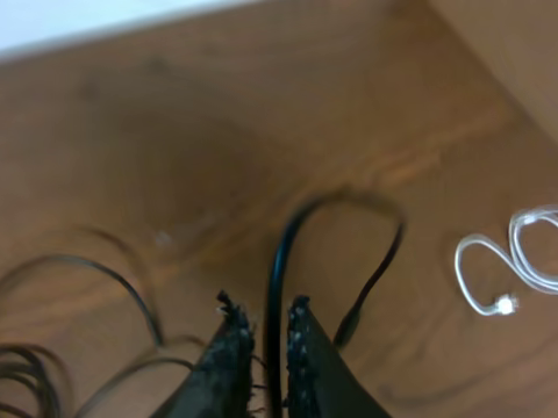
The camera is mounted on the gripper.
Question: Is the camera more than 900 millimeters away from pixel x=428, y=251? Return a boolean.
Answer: False

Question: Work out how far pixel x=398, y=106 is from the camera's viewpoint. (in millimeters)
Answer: 521 millimeters, roughly.

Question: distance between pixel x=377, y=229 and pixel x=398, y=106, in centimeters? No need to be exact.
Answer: It comes to 19 centimeters.

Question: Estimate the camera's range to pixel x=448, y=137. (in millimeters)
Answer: I'd estimate 510 millimeters.

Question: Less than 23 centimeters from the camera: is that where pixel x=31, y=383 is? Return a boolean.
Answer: False

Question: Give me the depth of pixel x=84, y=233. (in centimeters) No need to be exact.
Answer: It's about 38 centimeters away.

